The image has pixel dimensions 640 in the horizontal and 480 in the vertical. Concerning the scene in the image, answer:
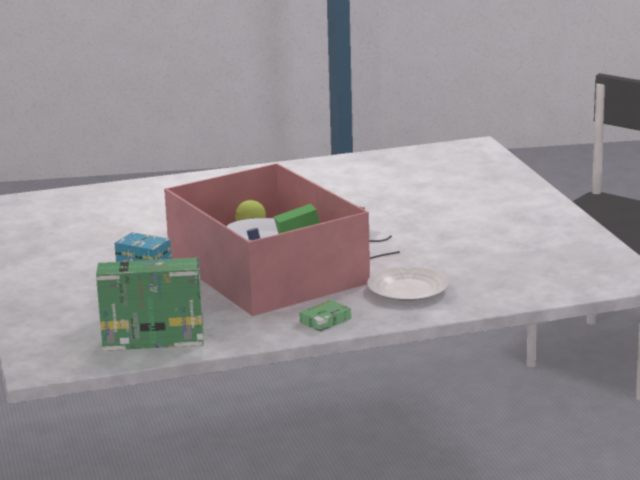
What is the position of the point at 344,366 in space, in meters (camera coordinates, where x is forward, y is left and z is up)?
(4.891, -0.077, -0.399)

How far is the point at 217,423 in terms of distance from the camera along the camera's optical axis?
15.002 feet

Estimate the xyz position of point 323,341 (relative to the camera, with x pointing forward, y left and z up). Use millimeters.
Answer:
(3175, -7, -208)

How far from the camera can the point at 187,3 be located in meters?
6.387

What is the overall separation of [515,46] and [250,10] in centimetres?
114.6

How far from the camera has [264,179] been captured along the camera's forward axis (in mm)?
3684

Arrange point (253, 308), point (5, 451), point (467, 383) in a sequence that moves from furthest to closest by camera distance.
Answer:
point (467, 383) → point (5, 451) → point (253, 308)

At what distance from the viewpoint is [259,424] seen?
14.959ft

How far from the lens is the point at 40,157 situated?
656.2cm

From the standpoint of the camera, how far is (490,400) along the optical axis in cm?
465.5

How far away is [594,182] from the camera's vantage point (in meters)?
4.938

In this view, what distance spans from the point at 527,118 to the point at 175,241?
3457 millimetres

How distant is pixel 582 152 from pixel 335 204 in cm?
342.6

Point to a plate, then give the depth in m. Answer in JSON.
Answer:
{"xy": [407, 282], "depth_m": 3.429}

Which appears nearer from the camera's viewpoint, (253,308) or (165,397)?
(253,308)

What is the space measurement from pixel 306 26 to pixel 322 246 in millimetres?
3271

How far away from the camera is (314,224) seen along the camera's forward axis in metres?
3.445

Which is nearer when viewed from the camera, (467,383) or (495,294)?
(495,294)
